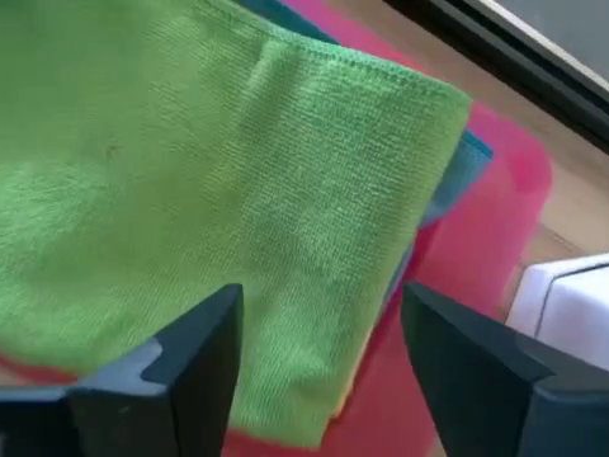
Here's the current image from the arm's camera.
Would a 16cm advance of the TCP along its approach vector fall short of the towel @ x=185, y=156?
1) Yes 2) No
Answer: 2
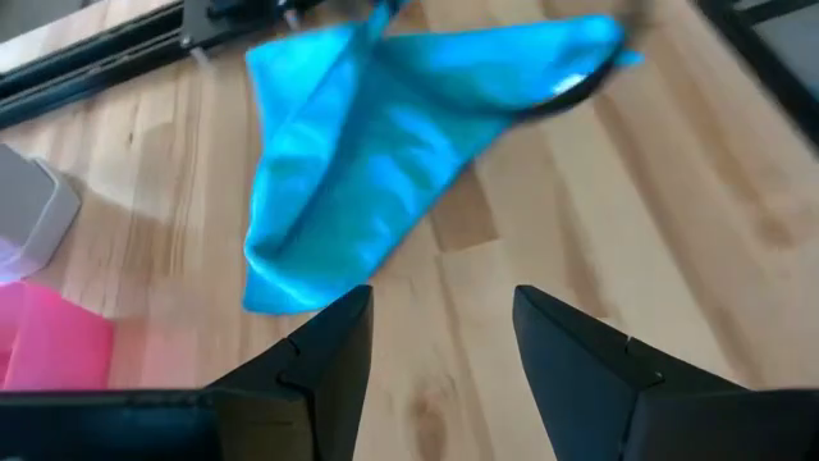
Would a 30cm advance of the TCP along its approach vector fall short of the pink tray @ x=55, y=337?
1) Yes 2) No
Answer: 2
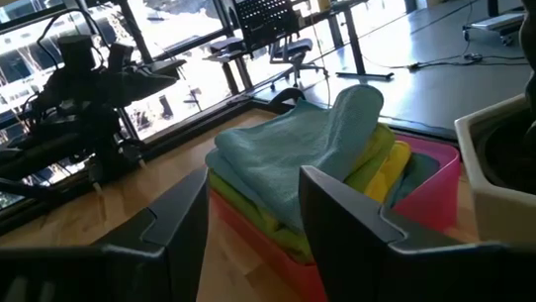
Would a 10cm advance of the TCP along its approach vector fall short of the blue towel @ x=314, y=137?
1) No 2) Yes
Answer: 2
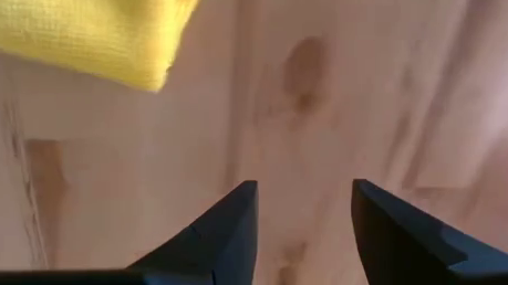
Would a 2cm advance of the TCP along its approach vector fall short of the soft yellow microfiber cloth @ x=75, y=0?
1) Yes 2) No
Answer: 1
